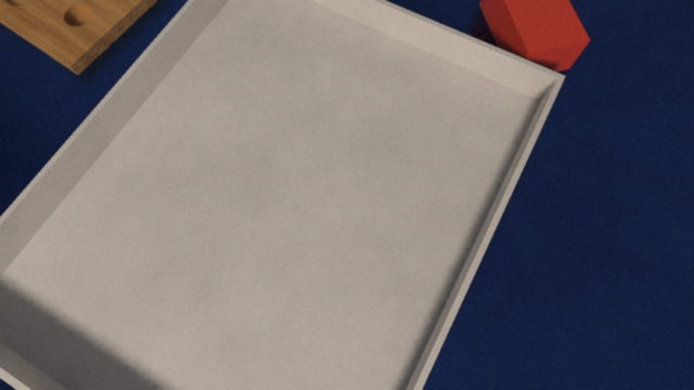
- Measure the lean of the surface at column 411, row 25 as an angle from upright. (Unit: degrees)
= 0
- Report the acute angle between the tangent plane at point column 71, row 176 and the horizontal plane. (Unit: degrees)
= 90
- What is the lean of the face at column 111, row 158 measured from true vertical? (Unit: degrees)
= 90
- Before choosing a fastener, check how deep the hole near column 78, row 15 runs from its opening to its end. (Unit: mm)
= 8
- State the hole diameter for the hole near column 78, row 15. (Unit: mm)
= 20
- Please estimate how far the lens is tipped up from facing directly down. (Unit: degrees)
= 21
